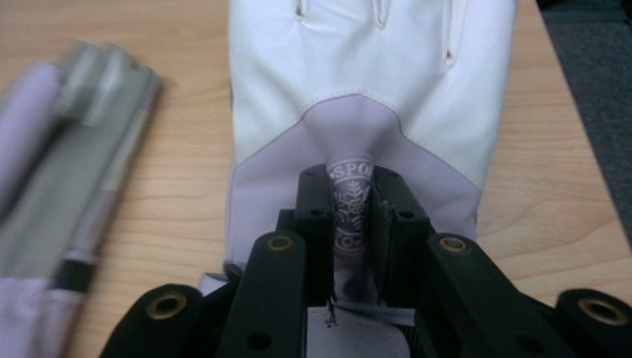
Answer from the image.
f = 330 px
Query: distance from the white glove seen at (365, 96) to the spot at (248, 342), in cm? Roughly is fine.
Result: About 6 centimeters.
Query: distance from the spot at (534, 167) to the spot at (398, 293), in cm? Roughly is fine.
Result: About 16 centimeters.
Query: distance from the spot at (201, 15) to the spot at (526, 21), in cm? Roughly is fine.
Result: About 27 centimeters.
